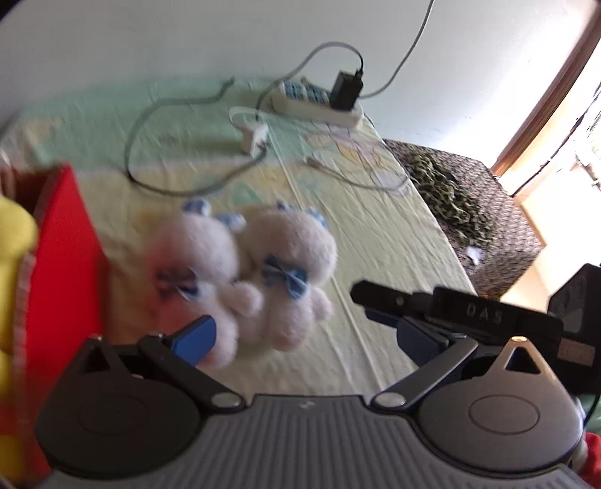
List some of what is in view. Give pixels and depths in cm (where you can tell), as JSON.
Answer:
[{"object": "red box", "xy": [64, 255]}, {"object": "white power strip", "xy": [315, 104], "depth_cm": 44.0}]

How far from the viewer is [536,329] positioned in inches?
3.89

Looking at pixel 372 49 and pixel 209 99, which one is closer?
pixel 209 99

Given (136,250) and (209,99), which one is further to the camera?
(209,99)

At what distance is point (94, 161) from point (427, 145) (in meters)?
0.937

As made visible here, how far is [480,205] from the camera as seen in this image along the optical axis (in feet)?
2.520

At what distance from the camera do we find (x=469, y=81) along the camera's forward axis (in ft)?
2.110

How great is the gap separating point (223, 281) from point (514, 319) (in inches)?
7.37

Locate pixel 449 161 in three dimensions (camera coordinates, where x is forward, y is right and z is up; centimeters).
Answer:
(85.8, 48.7, 31.0)

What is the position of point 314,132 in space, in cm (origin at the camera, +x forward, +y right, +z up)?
(44.0, 0.8, 19.7)

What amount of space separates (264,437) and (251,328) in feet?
0.518

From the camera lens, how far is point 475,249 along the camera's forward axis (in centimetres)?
61.5

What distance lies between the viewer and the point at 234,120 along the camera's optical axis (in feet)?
1.308

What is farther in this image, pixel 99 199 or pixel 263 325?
pixel 99 199

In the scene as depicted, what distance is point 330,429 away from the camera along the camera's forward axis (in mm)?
50

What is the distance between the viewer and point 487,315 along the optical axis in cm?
11.6

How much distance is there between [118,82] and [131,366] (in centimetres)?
57.9

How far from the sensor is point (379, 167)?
1.442 ft
